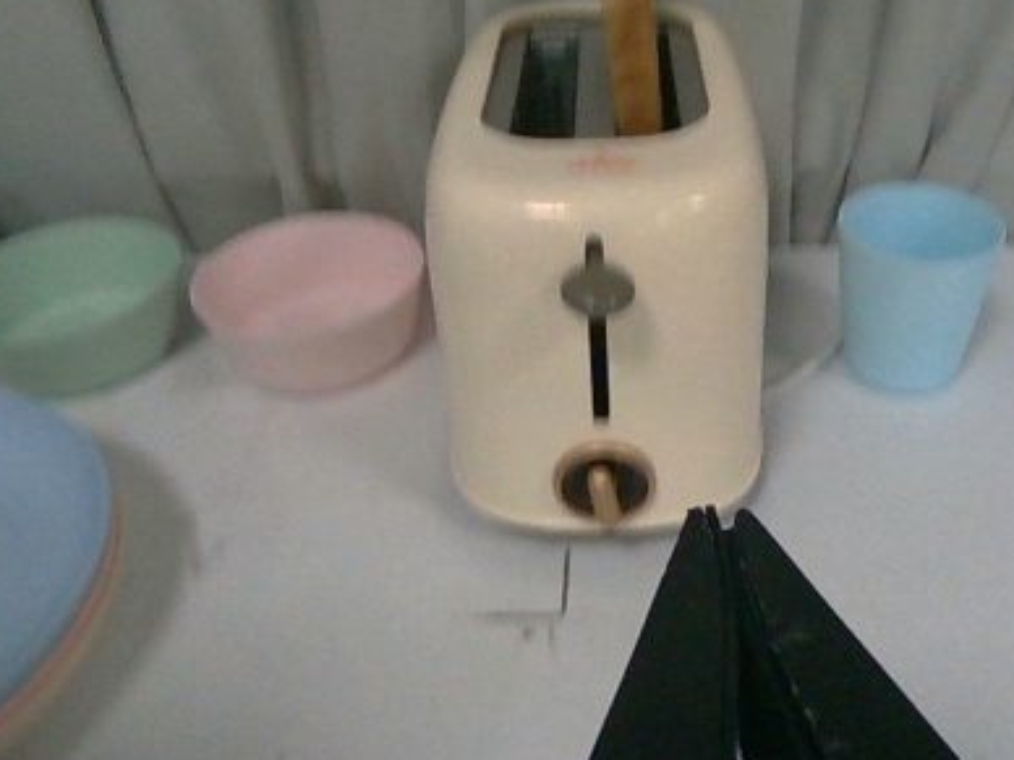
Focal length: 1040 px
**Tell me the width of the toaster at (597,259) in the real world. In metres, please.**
0.121

